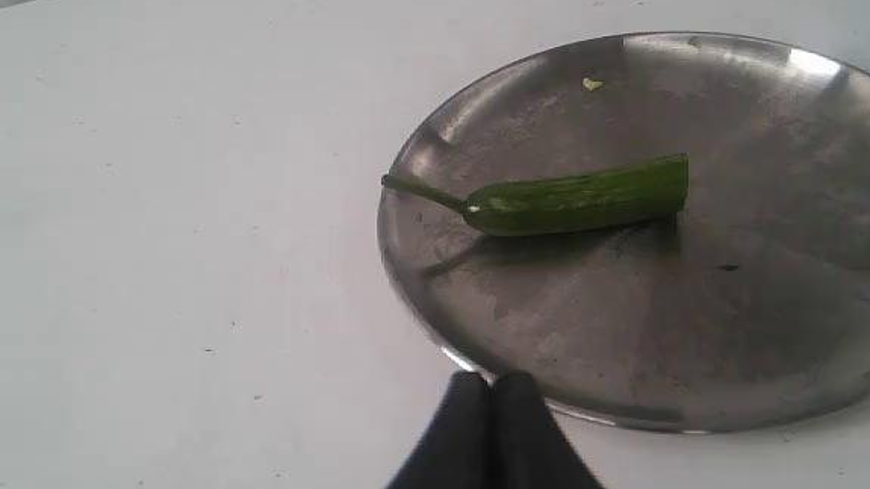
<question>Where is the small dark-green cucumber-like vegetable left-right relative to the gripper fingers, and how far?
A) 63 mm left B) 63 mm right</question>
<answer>B)</answer>
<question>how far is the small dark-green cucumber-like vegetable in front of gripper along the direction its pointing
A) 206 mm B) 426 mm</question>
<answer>A)</answer>
